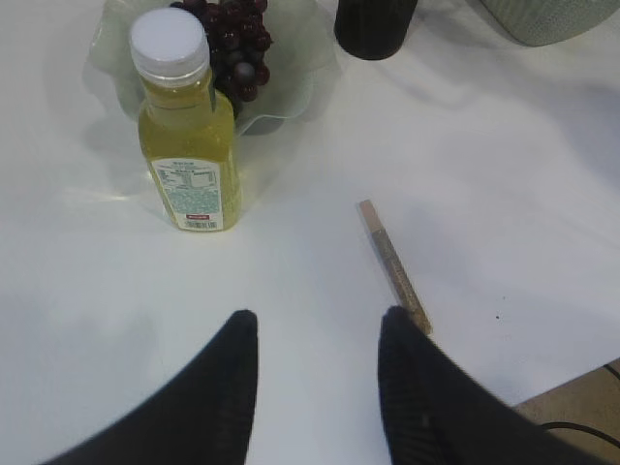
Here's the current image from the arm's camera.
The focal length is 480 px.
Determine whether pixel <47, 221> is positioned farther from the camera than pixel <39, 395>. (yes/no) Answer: yes
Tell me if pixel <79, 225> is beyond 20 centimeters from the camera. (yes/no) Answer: yes
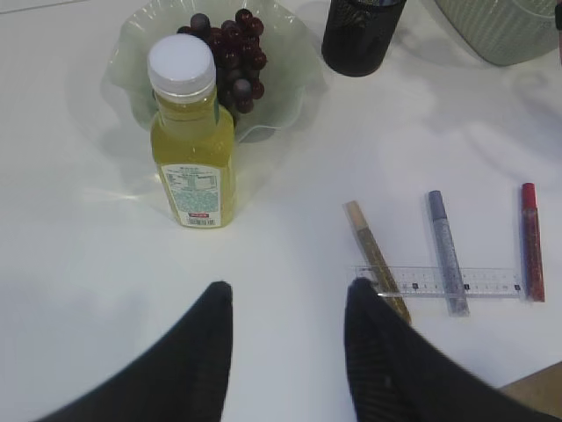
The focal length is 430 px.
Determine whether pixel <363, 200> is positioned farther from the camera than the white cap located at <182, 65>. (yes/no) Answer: yes
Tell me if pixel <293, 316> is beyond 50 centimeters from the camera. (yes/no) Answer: no
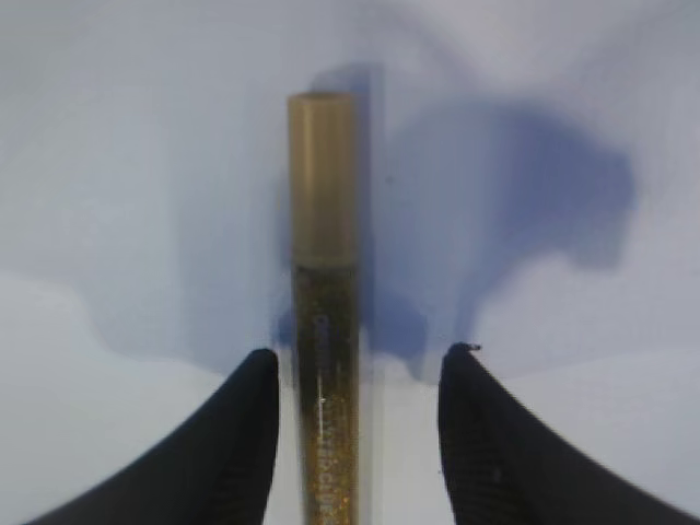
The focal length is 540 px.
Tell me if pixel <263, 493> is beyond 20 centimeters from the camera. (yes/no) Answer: no
